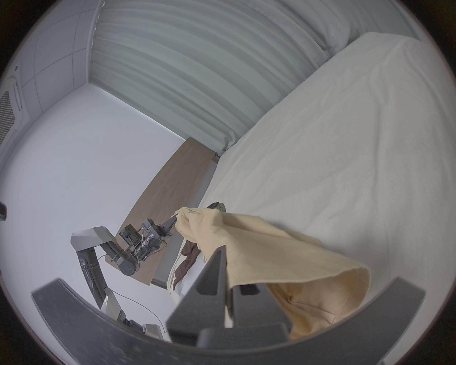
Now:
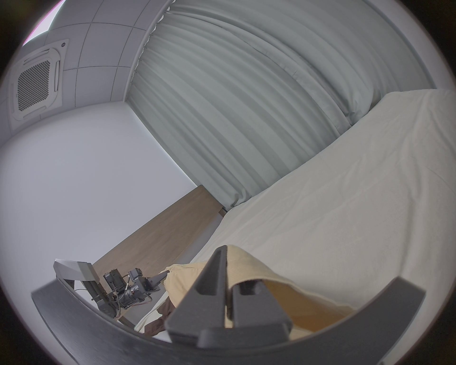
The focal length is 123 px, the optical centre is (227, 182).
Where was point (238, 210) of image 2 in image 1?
[229, 153]
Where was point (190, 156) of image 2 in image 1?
[172, 111]
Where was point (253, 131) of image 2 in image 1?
[231, 72]
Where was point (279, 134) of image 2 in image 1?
[258, 71]
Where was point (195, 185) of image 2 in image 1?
[184, 139]
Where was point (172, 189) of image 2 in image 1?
[163, 148]
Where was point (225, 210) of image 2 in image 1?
[218, 156]
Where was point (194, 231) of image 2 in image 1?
[194, 180]
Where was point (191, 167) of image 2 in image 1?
[175, 123]
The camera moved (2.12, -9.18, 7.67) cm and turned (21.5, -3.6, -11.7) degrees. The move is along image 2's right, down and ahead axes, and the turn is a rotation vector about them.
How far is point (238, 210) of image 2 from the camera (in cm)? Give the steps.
In image 1: (229, 153)
Lens distortion: small
Corrected for the turn = (229, 153) rotated by (-21.5, 3.6, 11.7) degrees = (238, 201)
Disparity in y = 201 − 210 = -9 px, too small to triangulate
Estimated depth ≈ 118.5 cm
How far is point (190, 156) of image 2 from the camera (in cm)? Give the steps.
In image 1: (172, 111)
Lens distortion: too large to triangulate
Estimated depth ≈ 137.9 cm
